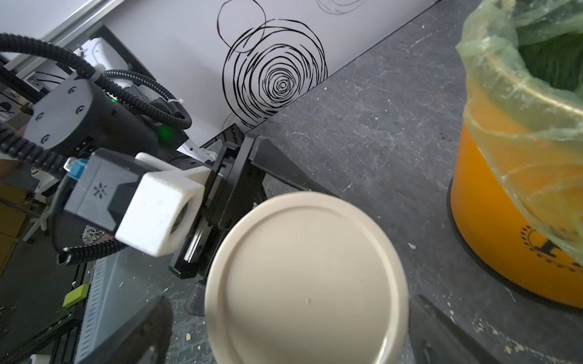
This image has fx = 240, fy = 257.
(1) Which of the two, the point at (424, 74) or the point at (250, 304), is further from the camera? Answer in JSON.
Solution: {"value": "point at (424, 74)"}
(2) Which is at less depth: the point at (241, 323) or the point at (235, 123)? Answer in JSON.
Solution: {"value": "point at (241, 323)"}
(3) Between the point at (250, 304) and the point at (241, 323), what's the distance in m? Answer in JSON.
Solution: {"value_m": 0.007}
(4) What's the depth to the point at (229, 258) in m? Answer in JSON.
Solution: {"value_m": 0.094}
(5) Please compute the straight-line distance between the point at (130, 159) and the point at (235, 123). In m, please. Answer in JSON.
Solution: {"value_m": 0.662}
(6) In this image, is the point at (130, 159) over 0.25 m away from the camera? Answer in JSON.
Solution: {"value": false}
